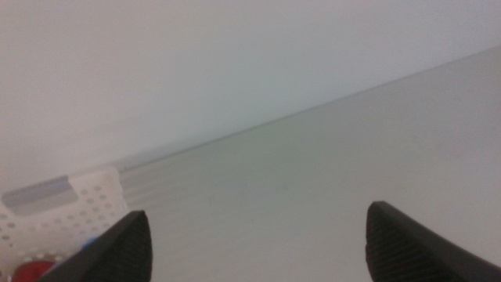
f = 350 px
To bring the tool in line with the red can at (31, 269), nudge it left.
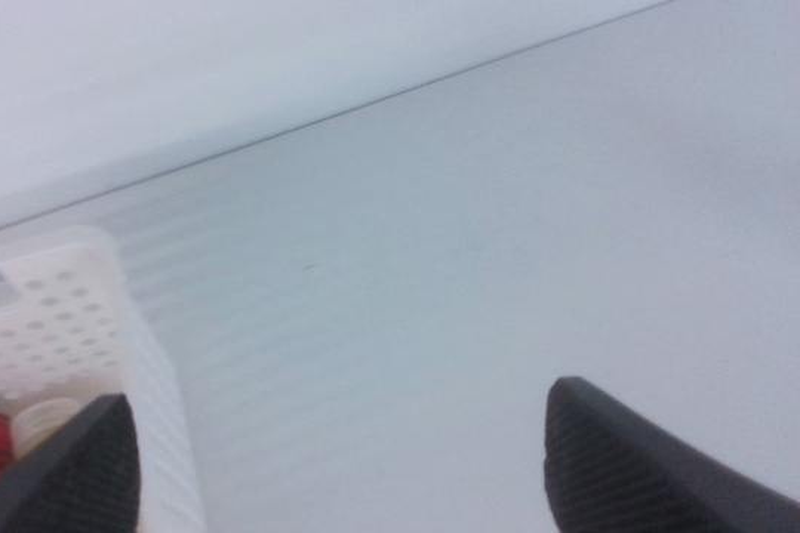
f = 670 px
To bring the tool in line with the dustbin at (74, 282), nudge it left.
